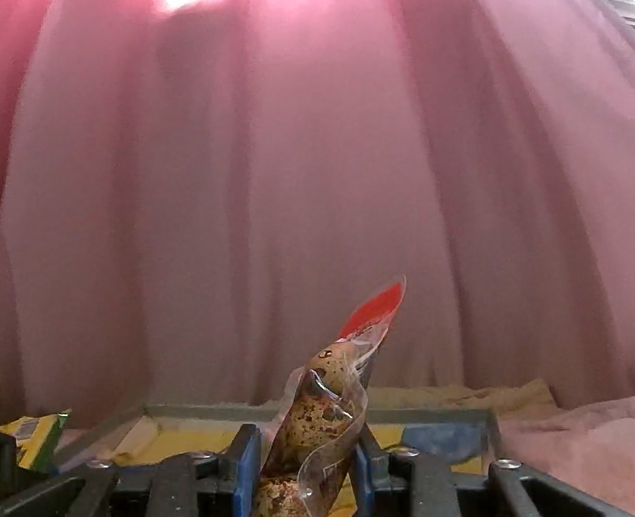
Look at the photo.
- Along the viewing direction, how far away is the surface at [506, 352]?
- around 48.9 centimetres
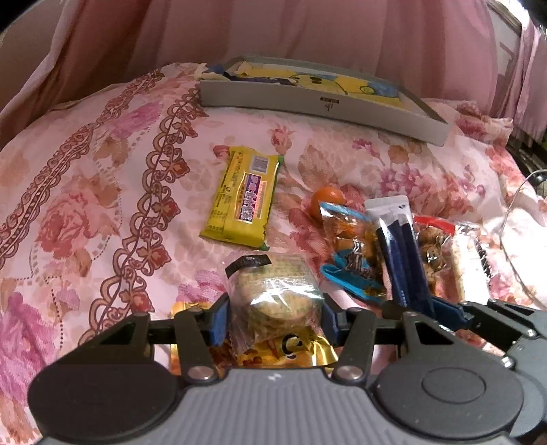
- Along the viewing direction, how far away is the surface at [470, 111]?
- around 39.3 centimetres
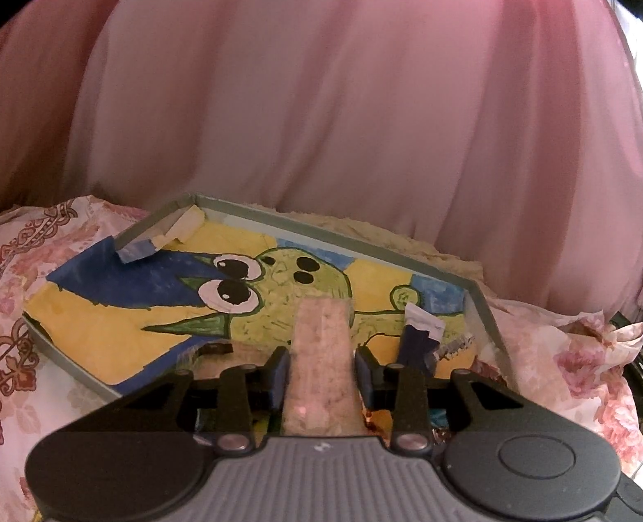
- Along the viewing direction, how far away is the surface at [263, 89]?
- around 37.0 centimetres
